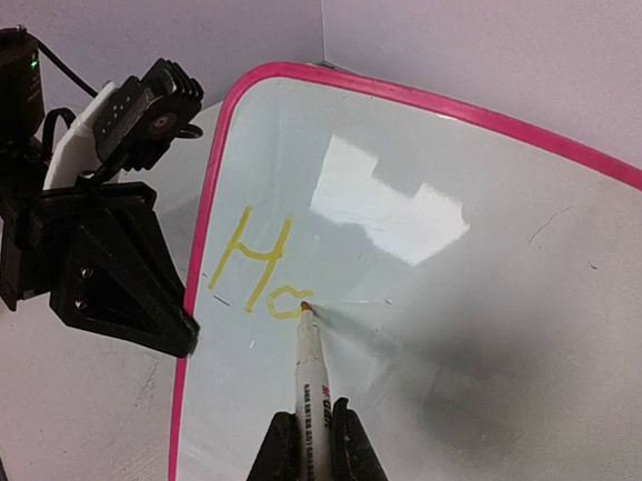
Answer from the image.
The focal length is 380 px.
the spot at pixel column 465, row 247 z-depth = 4.5 in
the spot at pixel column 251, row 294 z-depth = 6.0 in
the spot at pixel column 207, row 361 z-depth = 6.8 in
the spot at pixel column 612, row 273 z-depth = 3.8 in
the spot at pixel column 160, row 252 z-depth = 7.1 in
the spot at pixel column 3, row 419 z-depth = 10.6 in
